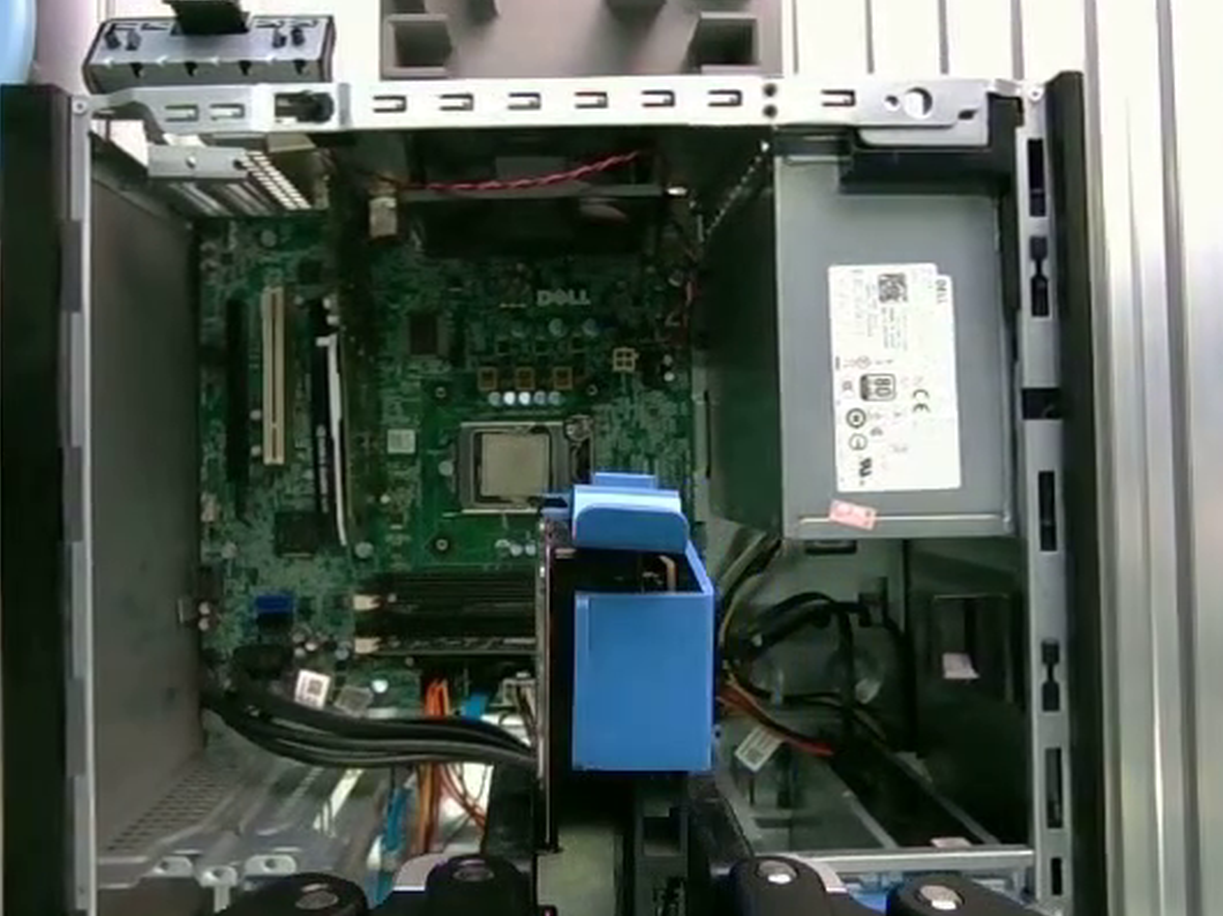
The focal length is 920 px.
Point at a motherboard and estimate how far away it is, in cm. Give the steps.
Pixel: (402, 395)
Edge pixels: (201, 448), (693, 448)
Span in the image = 693 - 201 = 492 px
True span: about 24.1 cm
Depth = focal length * true span / span in the image = 920 * 24.1 / 492 = 45.1 cm
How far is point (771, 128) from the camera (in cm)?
30.2
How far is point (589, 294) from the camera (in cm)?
45.1
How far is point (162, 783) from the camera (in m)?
0.40
